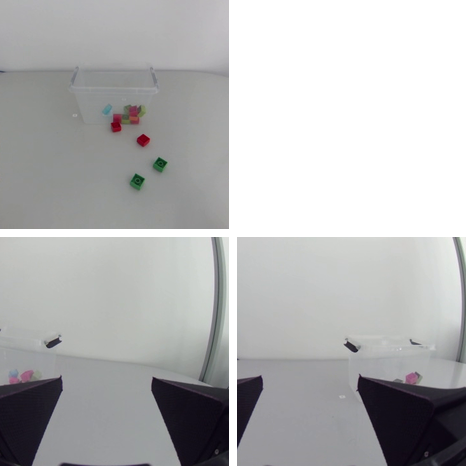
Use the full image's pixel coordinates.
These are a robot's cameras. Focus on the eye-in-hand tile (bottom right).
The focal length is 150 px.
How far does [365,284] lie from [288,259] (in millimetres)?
432

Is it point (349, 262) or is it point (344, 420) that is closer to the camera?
point (344, 420)

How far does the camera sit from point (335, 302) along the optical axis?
0.75m

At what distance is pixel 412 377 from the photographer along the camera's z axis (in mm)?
476

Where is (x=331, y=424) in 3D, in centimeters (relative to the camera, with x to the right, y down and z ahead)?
(-3.8, 17.5, 33.2)

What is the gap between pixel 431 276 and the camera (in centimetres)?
94.8

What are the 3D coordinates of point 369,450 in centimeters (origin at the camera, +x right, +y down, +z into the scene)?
(5.1, 19.9, 26.1)

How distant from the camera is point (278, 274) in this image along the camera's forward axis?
0.61 metres

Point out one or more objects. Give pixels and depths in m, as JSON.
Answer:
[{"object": "container", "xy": [389, 359], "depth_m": 0.421}]

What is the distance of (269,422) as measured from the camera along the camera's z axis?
0.29m

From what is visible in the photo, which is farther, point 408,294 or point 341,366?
point 408,294

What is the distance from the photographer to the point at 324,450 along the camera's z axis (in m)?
0.25

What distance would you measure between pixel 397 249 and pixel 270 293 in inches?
32.59

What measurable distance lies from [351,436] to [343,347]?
569 mm

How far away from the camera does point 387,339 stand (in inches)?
23.42

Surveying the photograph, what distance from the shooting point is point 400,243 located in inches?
31.56

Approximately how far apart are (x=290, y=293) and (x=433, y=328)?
1.03m
